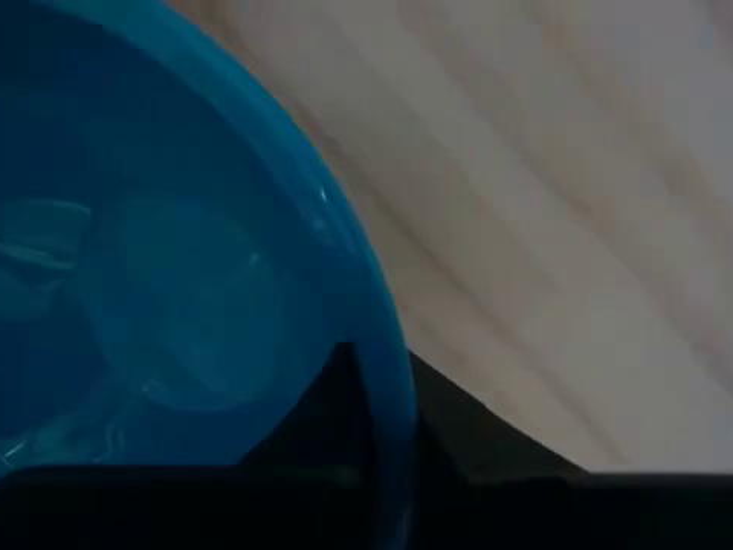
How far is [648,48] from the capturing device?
129 mm

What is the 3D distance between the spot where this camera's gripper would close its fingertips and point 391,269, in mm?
38

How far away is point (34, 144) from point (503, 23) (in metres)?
0.121

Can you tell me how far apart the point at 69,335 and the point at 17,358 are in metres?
0.017

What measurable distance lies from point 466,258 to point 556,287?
0.026m

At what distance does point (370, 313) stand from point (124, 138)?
2.98 inches

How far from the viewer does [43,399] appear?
0.438 ft

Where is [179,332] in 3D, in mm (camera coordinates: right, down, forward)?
(-51, 16, 130)

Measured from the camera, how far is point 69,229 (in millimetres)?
124

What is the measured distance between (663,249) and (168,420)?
144 millimetres

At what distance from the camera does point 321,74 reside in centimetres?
13.0

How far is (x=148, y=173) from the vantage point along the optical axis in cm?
11.8

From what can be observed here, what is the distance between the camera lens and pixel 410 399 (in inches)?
3.16

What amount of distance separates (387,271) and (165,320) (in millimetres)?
62

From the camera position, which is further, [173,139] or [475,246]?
[475,246]

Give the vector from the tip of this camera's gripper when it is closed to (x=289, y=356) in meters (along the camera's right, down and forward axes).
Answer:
(-0.021, 0.002, 0.018)

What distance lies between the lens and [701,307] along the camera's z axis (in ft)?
0.469

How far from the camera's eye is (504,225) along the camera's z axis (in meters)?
0.138

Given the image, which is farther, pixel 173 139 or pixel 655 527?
pixel 173 139

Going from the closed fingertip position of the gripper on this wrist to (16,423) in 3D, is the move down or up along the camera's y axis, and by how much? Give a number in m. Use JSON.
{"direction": "down", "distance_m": 0.024}

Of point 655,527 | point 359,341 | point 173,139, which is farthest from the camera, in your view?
point 173,139

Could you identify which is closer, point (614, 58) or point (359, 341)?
point (359, 341)

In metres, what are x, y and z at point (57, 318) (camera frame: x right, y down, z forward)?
(-0.087, 0.012, 0.131)

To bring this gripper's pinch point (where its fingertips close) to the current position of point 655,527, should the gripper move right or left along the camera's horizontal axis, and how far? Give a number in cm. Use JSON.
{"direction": "right", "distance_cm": 1.9}

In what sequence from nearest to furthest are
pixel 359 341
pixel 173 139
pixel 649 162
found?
pixel 359 341 < pixel 173 139 < pixel 649 162

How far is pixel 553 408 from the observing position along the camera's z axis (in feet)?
0.491

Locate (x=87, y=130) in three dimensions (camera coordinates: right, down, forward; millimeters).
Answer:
(-67, -35, 113)
